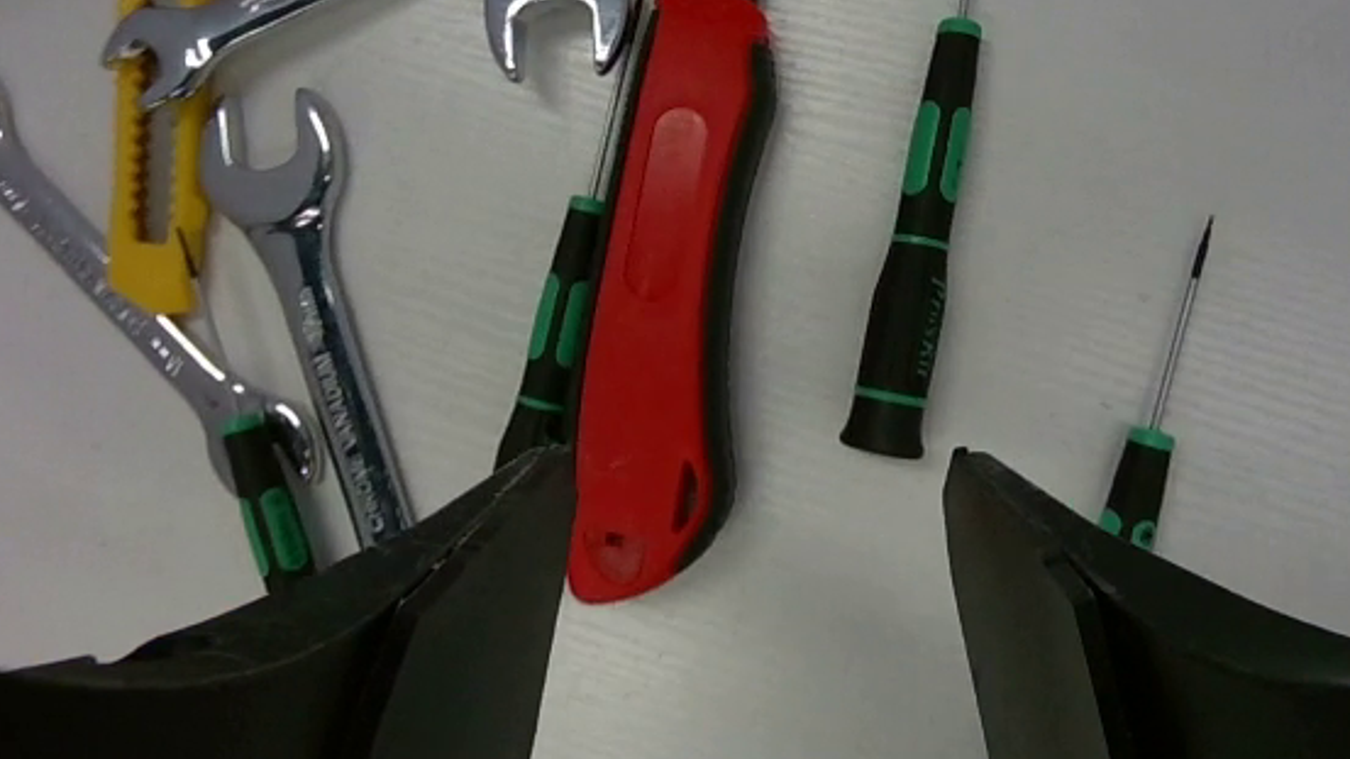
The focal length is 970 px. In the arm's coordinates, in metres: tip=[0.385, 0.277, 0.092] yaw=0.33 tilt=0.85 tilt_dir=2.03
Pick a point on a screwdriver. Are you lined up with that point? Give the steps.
Screwdriver: at (921, 272)
Spot straight below the gripper: (809, 420)
Gap right in the image ≈ 0.026 m
Gap up in the image ≈ 0.033 m
Image right, in the arm's axes = (cos(yaw), sin(yaw)) = (cos(0.33), sin(0.33)) = (0.946, 0.324)
Image up, in the arm's axes = (-sin(yaw), cos(yaw)) = (-0.324, 0.946)
Move = gap right × image right + gap up × image up = 0.026 × (0.946, 0.324) + 0.033 × (-0.324, 0.946) = (0.014, 0.040) m
New position = tip + move = (0.385, 0.277) + (0.014, 0.040) = (0.399, 0.317) m
Length of the move = √(0.014² + 0.040²) = 0.042 m
Lined up (within 0.02 m)? 0.042 ≥ 0.02, so no
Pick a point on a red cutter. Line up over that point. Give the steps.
Red cutter: at (665, 316)
Spot straight below the gripper: (809, 420)
Gap right in the image ≈ -0.030 m
Gap up in the image ≈ 0.025 m
Image right, in the arm's axes = (cos(yaw), sin(yaw)) = (cos(0.33), sin(0.33)) = (0.946, 0.324)
Image up, in the arm's axes = (-sin(yaw), cos(yaw)) = (-0.324, 0.946)
Move = gap right × image right + gap up × image up = -0.030 × (0.946, 0.324) + 0.025 × (-0.324, 0.946) = (-0.036, 0.014) m
New position = tip + move = (0.385, 0.277) + (-0.036, 0.014) = (0.349, 0.291) m
Length of the move = √((-0.036)² + 0.014²) = 0.039 m
Lined up to begin with (within 0.02 m)? 0.039 ≥ 0.02, so no
